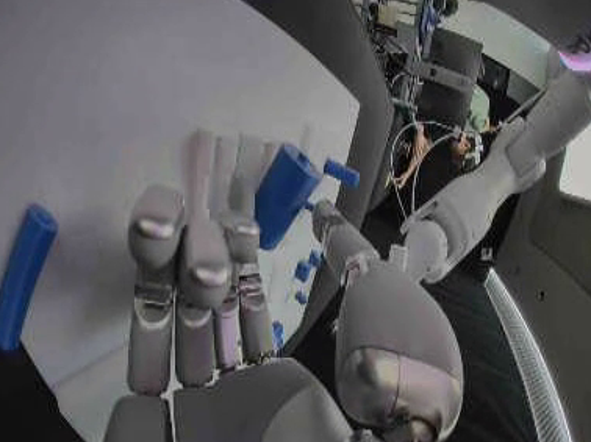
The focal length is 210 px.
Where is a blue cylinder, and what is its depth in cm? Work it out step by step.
Position in the image: (291, 177)
Edge pixels: (260, 187), (300, 208)
Apparent span = sqrt((300 - 260)**2 + (208 - 187)**2) = 45 px
Real span ~ 3.3 cm
Distance = focal length * real span / apparent span = 210 * 3.3 / 45 = 15.4 cm
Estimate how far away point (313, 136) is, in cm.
20.8
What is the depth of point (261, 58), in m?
0.12
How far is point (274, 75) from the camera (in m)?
0.14
